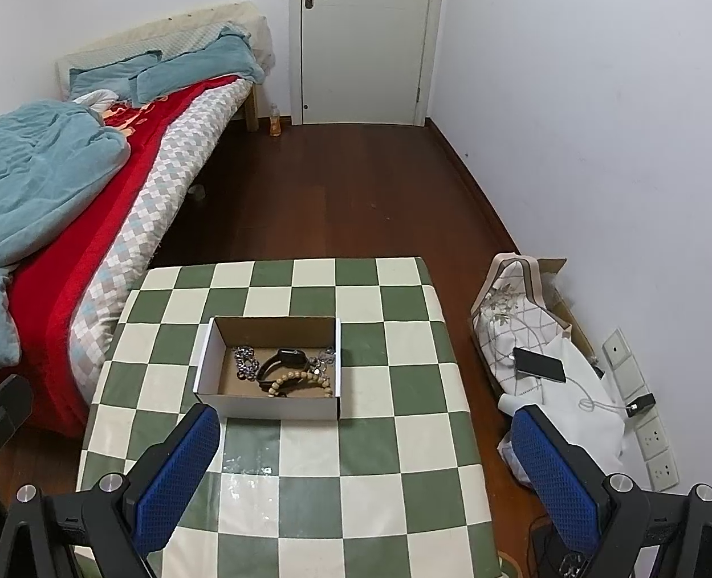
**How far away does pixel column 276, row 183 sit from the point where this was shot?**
I'd estimate 169.1 cm.

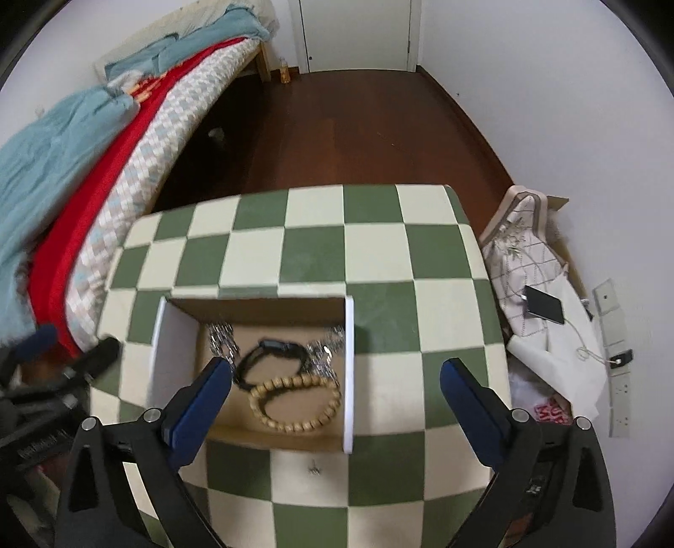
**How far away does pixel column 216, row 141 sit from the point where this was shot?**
I'd estimate 115.7 cm.

